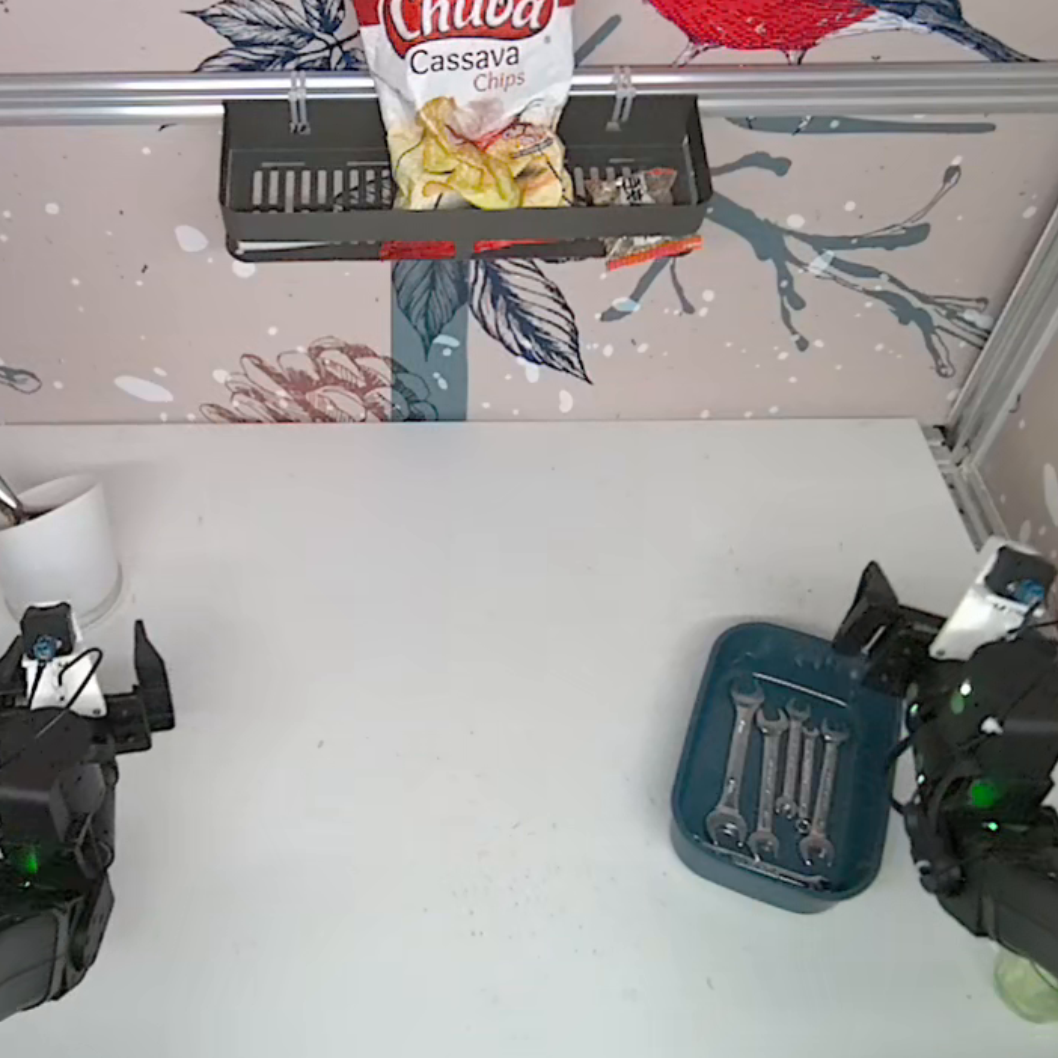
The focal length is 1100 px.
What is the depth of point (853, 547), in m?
1.141
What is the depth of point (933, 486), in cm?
120.4
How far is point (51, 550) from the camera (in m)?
0.986
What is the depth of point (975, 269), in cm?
114.3
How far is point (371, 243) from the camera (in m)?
0.925
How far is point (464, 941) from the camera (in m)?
0.877
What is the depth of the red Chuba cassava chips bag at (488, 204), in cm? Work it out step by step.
Edges: (401, 205), (574, 204)
True span ≈ 14.1 cm
Span in pixels = √((574 - 401)² + (205 - 204)²) = 173 px
Distance = focal length · true span / span in pixels = 1100 · 14.1 / 173 = 89.7 cm
